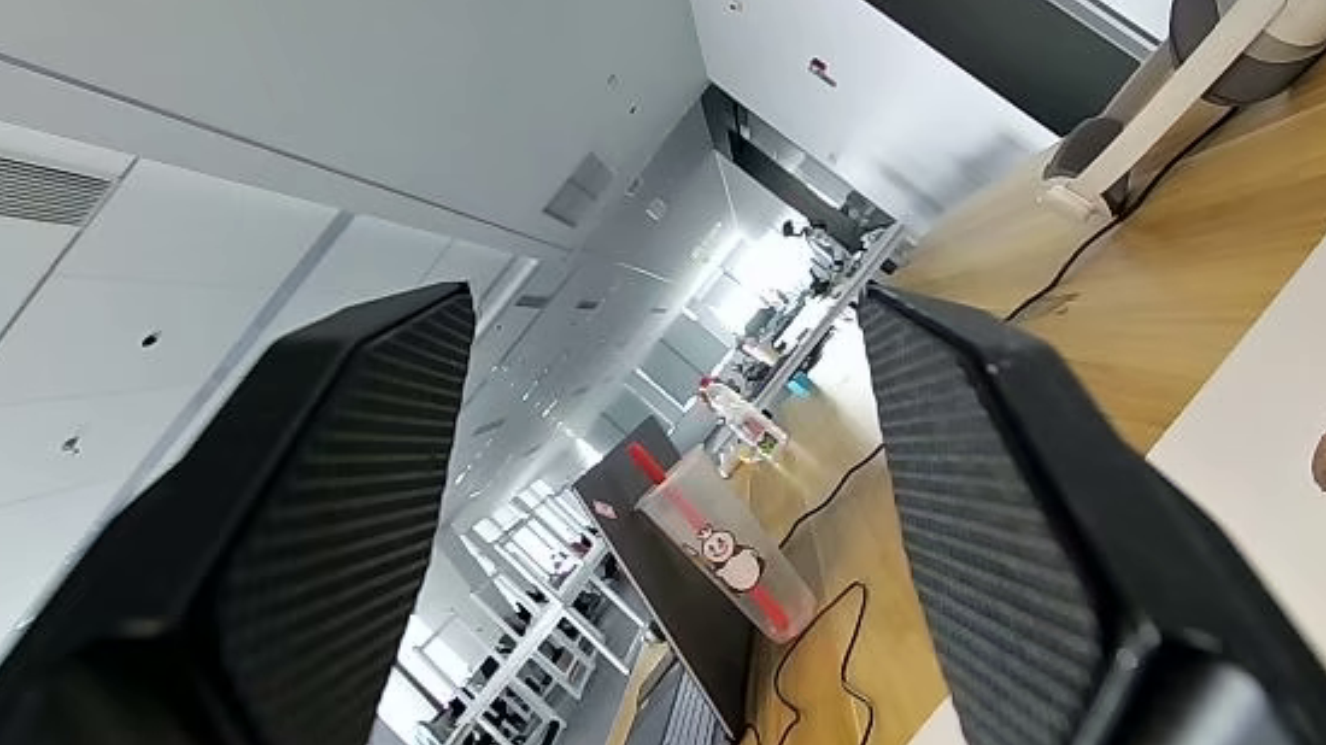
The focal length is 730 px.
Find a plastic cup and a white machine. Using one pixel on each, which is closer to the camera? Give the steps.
Plastic cup: at (690, 505), depth ≈ 65.0 cm
White machine: at (1257, 13), depth ≈ 53.4 cm
Depths: 53.4 < 65.0
Answer: white machine
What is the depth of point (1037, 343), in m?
0.073
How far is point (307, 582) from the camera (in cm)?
6.3
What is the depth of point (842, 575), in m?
0.655
